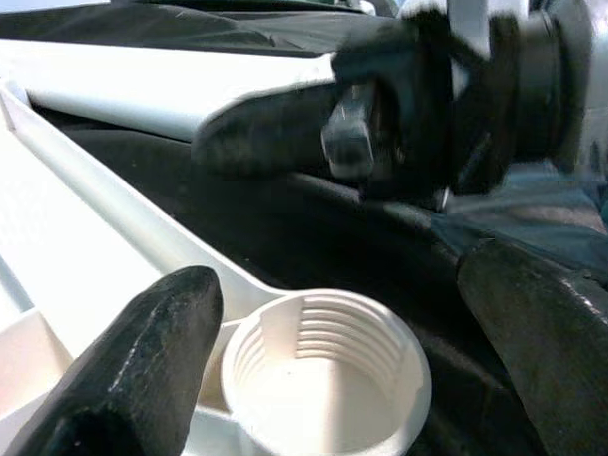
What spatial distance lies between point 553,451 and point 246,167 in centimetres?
11.3

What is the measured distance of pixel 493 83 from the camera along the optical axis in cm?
10.7

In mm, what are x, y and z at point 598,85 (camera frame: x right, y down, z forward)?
(81, -39, 109)

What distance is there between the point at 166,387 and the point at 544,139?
0.121 m

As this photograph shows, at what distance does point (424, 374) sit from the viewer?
0.105 metres

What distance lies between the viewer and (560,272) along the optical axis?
0.245 ft

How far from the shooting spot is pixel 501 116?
0.369 ft

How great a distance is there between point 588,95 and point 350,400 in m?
0.110

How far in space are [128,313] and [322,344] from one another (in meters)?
0.072

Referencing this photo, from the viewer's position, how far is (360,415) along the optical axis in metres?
0.118

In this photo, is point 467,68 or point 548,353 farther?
point 467,68

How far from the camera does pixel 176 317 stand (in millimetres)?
76

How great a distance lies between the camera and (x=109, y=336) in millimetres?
67

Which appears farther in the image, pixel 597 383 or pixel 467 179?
pixel 467 179

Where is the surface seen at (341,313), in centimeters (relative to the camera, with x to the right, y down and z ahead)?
(1.1, 2.6, 12.2)

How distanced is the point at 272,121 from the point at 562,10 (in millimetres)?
92

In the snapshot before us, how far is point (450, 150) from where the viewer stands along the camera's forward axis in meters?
0.117

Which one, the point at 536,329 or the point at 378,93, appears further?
the point at 378,93

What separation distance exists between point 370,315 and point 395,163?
4.6 cm

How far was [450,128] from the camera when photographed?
0.113 meters

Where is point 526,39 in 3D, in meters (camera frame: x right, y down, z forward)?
(0.063, -0.054, 0.114)
